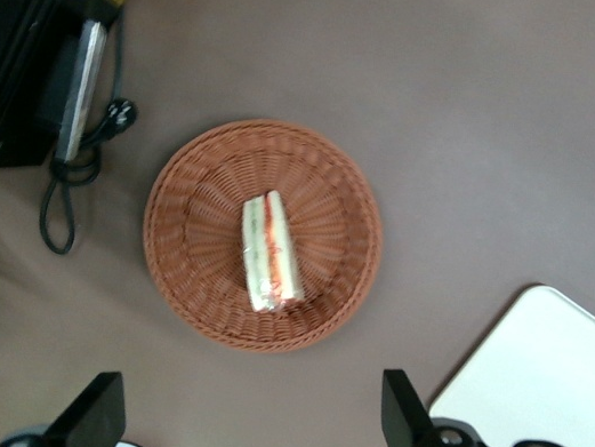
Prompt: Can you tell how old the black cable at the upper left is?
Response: No, its age can't be told from the photo

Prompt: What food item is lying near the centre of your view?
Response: A wrapped sandwich

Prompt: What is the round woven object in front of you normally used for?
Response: It is normally used for holding or serving things such as bread or fruit.

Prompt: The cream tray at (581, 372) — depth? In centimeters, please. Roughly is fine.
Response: ~61 centimeters

